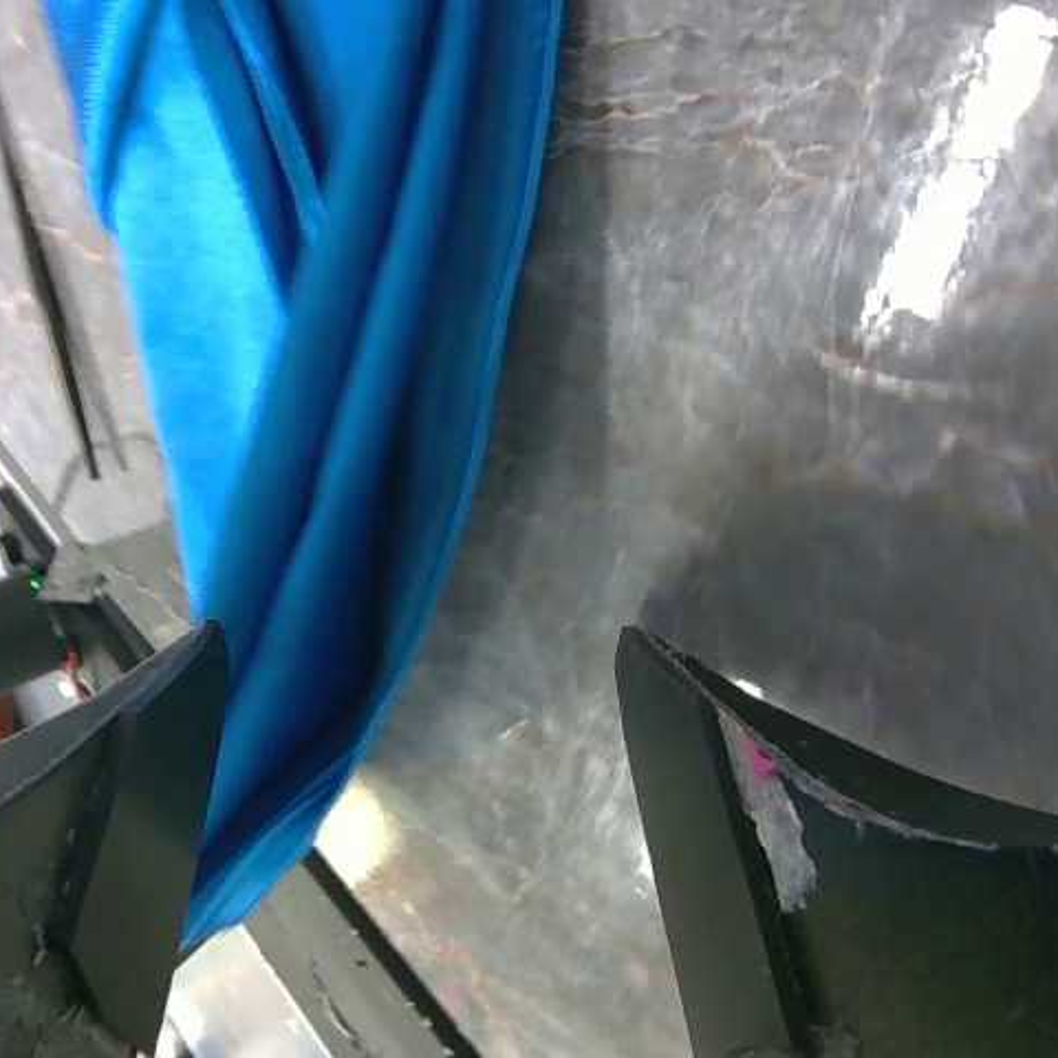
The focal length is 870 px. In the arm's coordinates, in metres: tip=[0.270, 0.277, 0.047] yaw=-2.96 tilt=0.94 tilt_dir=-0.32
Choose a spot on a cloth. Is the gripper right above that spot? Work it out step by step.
Cloth: pixel (267, 203)
Where the gripper would land: (557, 586)
Gap right in the image ≈ -0.063 m
Gap up in the image ≈ 0.067 m
Image right, in the arm's axes = (cos(yaw), sin(yaw)) = (cos(-2.96), sin(-2.96)) = (-0.984, -0.181)
Image up, in the arm's axes = (-sin(yaw), cos(yaw)) = (0.181, -0.984)
Move = gap right × image right + gap up × image up = -0.063 × (-0.984, -0.181) + 0.067 × (0.181, -0.984) = (0.074, -0.055) m
Target = tip + move = (0.270, 0.277) + (0.074, -0.055) = (0.344, 0.222) m
Distance to move = √(0.074² + (-0.055)²) = 0.092 m
Lined up (within 0.02 m)? 0.092 ≥ 0.02, so no
